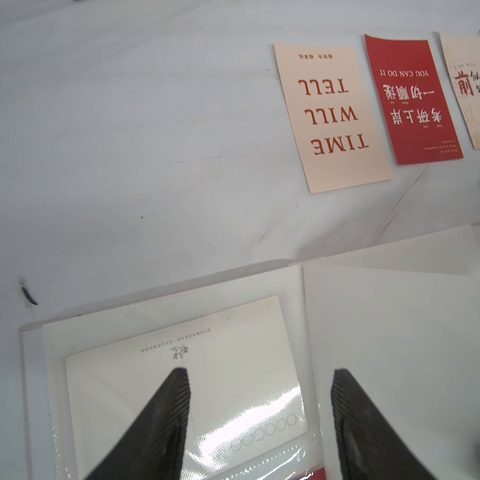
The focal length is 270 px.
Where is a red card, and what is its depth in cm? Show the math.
Location: (414, 107)
Edges: (396, 40), (430, 161)
Apparent span = sqrt((430 - 396)^2 + (161 - 40)^2) = 126 px
Real span ≈ 14.0 cm
Depth = focal length * real span / apparent span = 270 * 14.0 / 126 = 30.0 cm
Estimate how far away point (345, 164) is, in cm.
25.8
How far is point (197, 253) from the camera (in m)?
0.208
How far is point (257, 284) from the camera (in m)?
0.206
